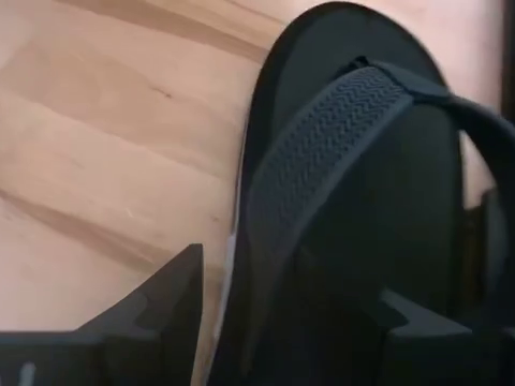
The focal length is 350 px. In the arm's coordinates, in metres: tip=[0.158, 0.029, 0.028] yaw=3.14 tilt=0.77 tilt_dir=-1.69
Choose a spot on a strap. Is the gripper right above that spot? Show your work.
Strap: at (330, 150)
Where the gripper would land: (254, 253)
Error right in the picture ~ 0.022 m
Error up in the picture ~ 0.028 m
Picture right, in the arm's axes = (cos(yaw), sin(yaw)) = (cos(3.14), sin(3.14)) = (-1.000, 0.002)
Picture up, in the arm's axes = (-sin(yaw), cos(yaw)) = (-0.002, -1.000)
Move = error right * picture right + error up * picture up = 0.022 * (-1.000, 0.002) + 0.028 * (-0.002, -1.000) = (-0.022, -0.028) m
Goal = tip + move = (0.158, 0.029) + (-0.022, -0.028) = (0.136, 0.001) m
Length of the move = sqrt((-0.022)**2 + (-0.028)**2) = 0.036 m
Lined up (within 0.02 m)? 0.036 >= 0.02, so no
